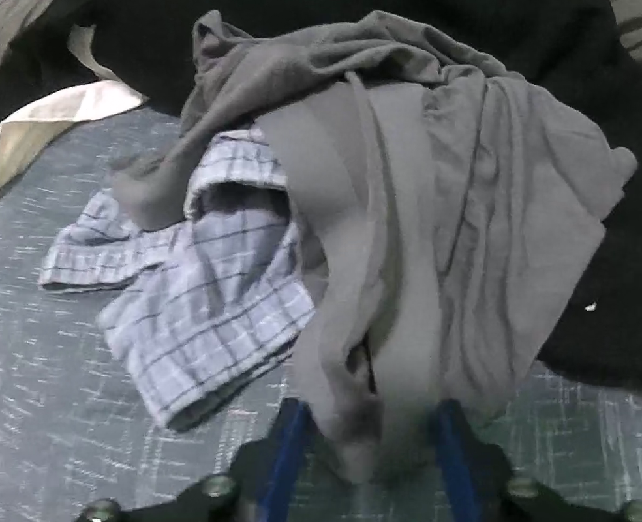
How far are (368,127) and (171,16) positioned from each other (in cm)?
19.4

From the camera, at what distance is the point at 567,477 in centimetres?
10.5

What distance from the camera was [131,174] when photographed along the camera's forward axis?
183mm

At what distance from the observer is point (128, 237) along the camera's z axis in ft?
0.605

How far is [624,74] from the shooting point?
0.644ft

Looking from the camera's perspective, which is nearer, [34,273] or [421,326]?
[421,326]

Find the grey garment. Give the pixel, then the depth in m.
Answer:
(438,200), 0.136 m

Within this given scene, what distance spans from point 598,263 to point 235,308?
0.483 ft

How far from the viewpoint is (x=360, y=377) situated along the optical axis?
0.107 metres

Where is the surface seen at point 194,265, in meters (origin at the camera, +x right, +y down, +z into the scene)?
(-0.047, 0.001, 0.144)

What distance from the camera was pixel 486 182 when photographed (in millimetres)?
145

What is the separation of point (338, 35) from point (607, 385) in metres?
0.186

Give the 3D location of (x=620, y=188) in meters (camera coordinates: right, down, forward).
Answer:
(0.146, -0.042, 0.157)

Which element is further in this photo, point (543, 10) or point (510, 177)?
point (543, 10)

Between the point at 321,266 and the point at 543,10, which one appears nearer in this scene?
the point at 321,266

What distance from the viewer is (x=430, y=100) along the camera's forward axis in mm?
153

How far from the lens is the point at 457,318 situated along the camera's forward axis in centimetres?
12.5

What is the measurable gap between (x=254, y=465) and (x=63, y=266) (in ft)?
0.525
